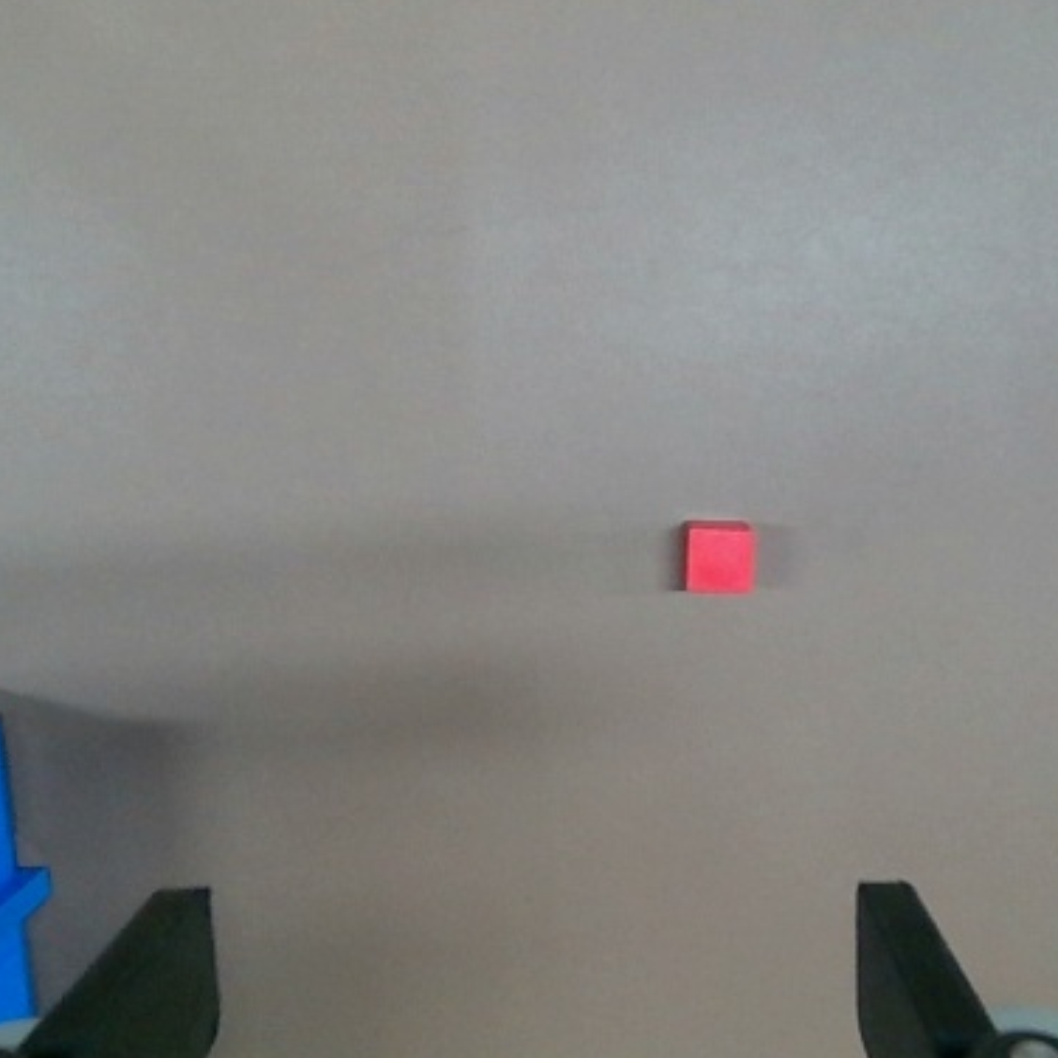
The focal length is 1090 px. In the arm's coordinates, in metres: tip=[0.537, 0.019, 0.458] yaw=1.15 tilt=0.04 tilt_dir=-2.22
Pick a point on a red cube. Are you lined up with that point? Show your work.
Red cube: at (718, 558)
Going straight down, the gripper lands at: (616, 522)
Gap right in the image ≈ 0.057 m
Gap up in the image ≈ -0.016 m
Image right, in the arm's axes = (cos(yaw), sin(yaw)) = (cos(1.15), sin(1.15)) = (0.408, 0.913)
Image up, in the arm's axes = (-sin(yaw), cos(yaw)) = (-0.913, 0.408)
Move = gap right × image right + gap up × image up = 0.057 × (0.408, 0.913) + (-0.016) × (-0.913, 0.408) = (0.038, 0.046) m
Goal = tip + move = (0.537, 0.019) + (0.038, 0.046) = (0.575, 0.065) m
Length of the move = √(0.038² + 0.046²) = 0.060 m
Lined up (within 0.02 m)? 0.060 ≥ 0.02, so no
